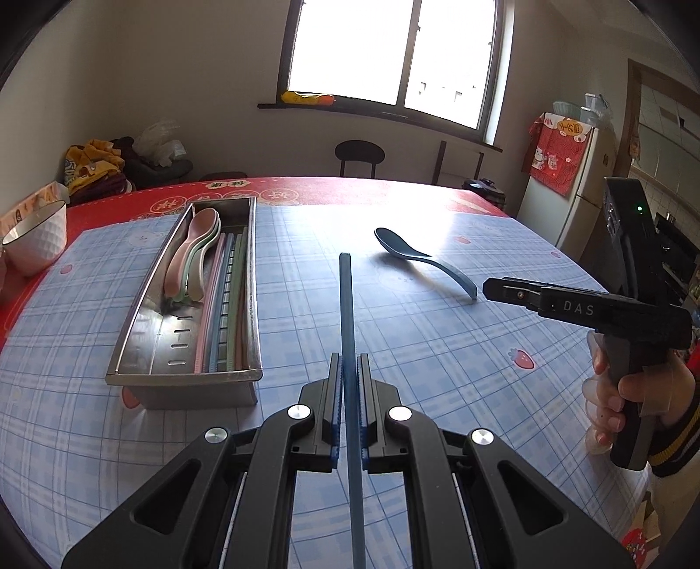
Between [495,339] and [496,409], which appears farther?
[495,339]

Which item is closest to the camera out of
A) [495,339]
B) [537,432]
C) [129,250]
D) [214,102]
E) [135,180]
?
[537,432]

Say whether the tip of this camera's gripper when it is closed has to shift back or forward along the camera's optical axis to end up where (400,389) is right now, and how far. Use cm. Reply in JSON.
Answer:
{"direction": "forward", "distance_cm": 4.6}

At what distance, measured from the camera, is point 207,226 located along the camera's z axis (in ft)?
0.912

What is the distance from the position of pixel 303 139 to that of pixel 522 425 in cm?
133.6

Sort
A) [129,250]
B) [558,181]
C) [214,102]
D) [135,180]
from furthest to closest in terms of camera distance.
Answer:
[558,181] → [214,102] → [135,180] → [129,250]

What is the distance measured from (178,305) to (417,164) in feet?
4.963

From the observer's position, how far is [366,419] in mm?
79

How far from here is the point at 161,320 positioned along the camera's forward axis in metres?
0.190

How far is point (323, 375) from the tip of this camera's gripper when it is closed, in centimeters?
5.5

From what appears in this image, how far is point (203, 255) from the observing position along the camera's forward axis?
0.806 feet

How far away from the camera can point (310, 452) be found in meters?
0.066

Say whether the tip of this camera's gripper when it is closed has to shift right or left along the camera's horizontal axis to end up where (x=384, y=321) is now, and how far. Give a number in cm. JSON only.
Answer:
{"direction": "right", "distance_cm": 3.2}

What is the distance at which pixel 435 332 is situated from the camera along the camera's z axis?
0.748 feet

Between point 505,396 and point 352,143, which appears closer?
point 505,396

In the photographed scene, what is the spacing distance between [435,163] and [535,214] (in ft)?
2.739

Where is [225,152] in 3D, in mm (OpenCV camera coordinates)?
(-572, -648, 1052)

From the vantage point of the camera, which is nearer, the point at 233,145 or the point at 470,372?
the point at 470,372

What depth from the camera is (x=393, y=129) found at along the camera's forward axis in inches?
48.81

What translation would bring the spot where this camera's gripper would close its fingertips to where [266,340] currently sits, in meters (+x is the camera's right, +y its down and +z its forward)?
(-0.062, 0.002, 0.066)

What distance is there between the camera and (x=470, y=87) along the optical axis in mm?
1293

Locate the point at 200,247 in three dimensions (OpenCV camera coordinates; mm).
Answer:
(-155, -46, 250)

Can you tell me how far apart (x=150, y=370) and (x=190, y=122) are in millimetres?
1256

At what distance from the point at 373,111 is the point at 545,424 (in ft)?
4.831

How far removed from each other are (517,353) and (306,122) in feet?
4.205

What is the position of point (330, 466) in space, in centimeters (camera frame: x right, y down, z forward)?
(-0.5, 5.1, 6.6)

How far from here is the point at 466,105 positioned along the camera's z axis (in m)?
1.375
